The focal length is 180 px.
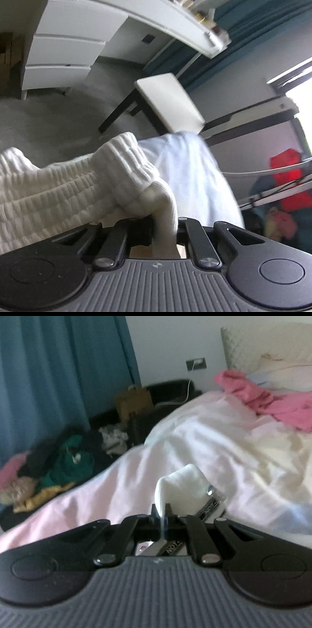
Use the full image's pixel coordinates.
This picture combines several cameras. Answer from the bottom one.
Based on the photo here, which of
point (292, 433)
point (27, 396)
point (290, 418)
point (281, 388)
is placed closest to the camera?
point (292, 433)

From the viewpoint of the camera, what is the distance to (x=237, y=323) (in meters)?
0.73

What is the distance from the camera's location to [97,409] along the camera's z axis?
1326 millimetres

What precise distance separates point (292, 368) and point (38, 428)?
155.6 centimetres

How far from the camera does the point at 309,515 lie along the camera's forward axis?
17.9cm

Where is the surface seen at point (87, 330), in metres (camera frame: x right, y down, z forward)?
(-0.587, -1.188, 1.067)

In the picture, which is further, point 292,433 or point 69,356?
point 69,356

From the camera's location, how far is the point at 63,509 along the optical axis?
0.28m

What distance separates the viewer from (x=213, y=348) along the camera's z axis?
37.98 inches

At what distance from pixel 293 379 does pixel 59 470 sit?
3.903 ft

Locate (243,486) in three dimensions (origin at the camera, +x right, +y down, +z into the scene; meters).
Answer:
(0.144, 0.025, 0.268)

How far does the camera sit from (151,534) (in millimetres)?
94

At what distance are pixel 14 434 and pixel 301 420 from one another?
1.50 m

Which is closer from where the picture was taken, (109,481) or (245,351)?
(109,481)

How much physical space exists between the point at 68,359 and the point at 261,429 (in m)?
1.36

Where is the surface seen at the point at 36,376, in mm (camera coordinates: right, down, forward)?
(-859, -667, 927)

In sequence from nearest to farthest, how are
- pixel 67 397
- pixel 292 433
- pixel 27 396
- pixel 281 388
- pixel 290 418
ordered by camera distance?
pixel 292 433, pixel 290 418, pixel 281 388, pixel 27 396, pixel 67 397

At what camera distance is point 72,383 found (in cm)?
111.8

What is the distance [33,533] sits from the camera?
24.0cm

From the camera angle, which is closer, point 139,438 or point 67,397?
point 139,438

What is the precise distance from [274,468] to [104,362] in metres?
1.50

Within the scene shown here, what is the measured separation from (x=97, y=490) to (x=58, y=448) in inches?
30.02

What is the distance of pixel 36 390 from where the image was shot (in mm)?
959
